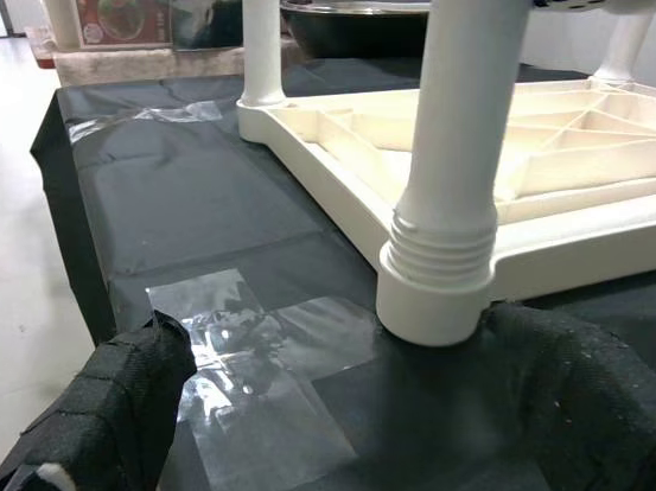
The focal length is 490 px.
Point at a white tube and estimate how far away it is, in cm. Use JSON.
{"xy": [631, 29], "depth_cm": 58.6}
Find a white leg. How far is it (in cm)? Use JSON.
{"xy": [433, 279], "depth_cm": 21.2}
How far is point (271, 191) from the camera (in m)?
0.394
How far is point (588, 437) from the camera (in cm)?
7.1
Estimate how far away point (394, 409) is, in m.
0.203
